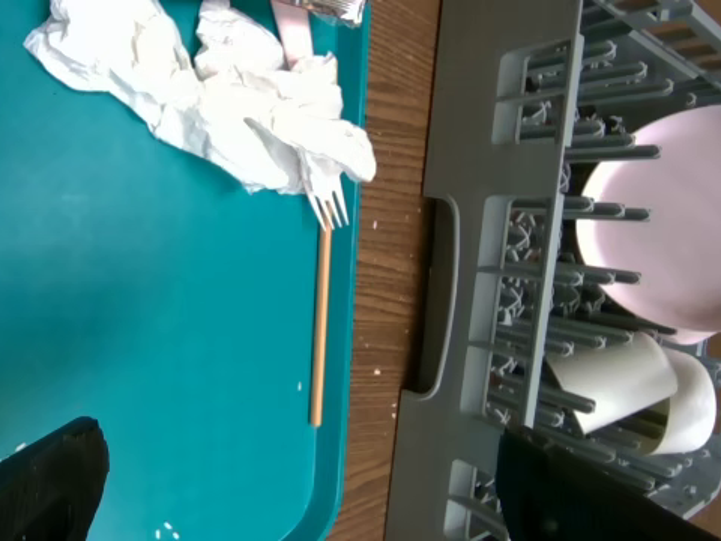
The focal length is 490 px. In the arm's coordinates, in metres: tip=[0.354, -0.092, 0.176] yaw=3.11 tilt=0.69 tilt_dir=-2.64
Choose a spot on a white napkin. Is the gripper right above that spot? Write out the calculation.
White napkin: at (247, 113)
Going straight down, the gripper lands at: (90, 298)
Offset right in the image ≈ 0.069 m
Offset up in the image ≈ 0.092 m
Image right, in the arm's axes = (cos(yaw), sin(yaw)) = (cos(3.11), sin(3.11)) = (-1.000, 0.032)
Image up, in the arm's axes = (-sin(yaw), cos(yaw)) = (-0.032, -1.000)
Move = offset right × image right + offset up × image up = 0.069 × (-1.000, 0.032) + 0.092 × (-0.032, -1.000) = (-0.072, -0.090) m
Target = tip + move = (0.354, -0.092) + (-0.072, -0.090) = (0.282, -0.182) m
Length of the move = √((-0.072)² + (-0.090)²) = 0.115 m
Lined up (within 0.02 m)? 0.115 ≥ 0.02, so no
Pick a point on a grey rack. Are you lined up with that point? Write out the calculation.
Grey rack: at (520, 39)
Going straight down, the gripper lands at: (90, 298)
Offset right in the image ≈ 0.253 m
Offset up in the image ≈ 0.156 m
Image right, in the arm's axes = (cos(yaw), sin(yaw)) = (cos(3.11), sin(3.11)) = (-1.000, 0.032)
Image up, in the arm's axes = (-sin(yaw), cos(yaw)) = (-0.032, -1.000)
Move = offset right × image right + offset up × image up = 0.253 × (-1.000, 0.032) + 0.156 × (-0.032, -1.000) = (-0.258, -0.148) m
Target = tip + move = (0.354, -0.092) + (-0.258, -0.148) = (0.096, -0.240) m
Length of the move = √((-0.258)² + (-0.148)²) = 0.297 m
Lined up (within 0.02 m)? 0.297 ≥ 0.02, so no
